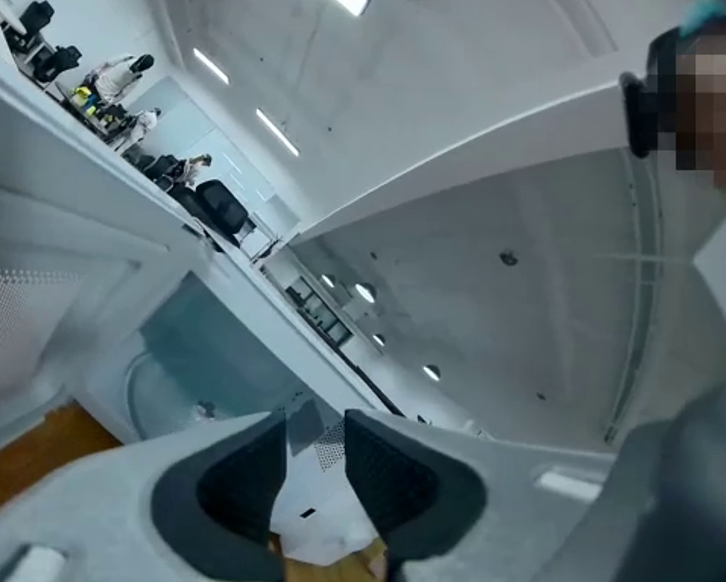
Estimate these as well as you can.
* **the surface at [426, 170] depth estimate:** 138.3 cm
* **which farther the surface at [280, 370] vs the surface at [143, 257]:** the surface at [280, 370]
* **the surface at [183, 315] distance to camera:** 34.3 cm
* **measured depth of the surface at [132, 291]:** 11.4 cm
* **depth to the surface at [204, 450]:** 5.4 cm
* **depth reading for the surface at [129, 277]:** 10.2 cm
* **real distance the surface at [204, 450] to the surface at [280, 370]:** 42.2 cm
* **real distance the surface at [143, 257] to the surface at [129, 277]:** 1.9 cm
